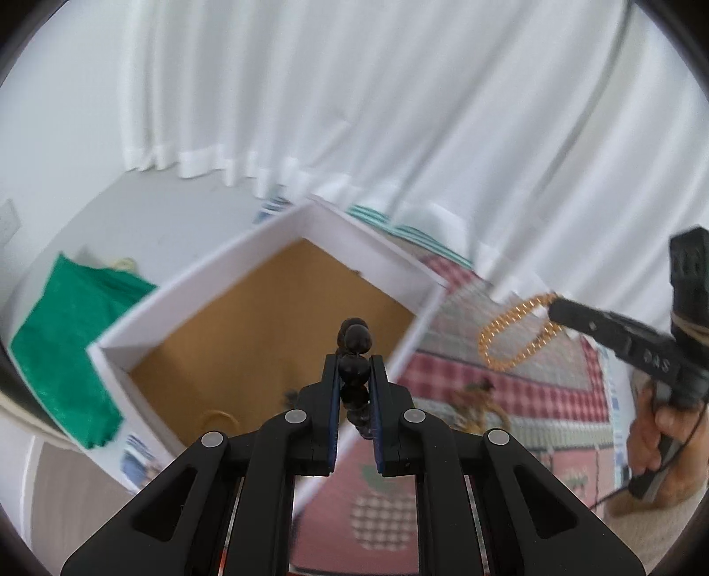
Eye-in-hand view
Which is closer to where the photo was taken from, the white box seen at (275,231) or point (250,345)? Point (250,345)
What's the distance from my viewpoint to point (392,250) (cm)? 48.0 centimeters
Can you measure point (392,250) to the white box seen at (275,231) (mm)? 213 millimeters
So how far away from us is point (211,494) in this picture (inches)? 1.7 inches
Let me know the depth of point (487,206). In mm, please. 582 millimeters
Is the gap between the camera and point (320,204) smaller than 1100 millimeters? Yes
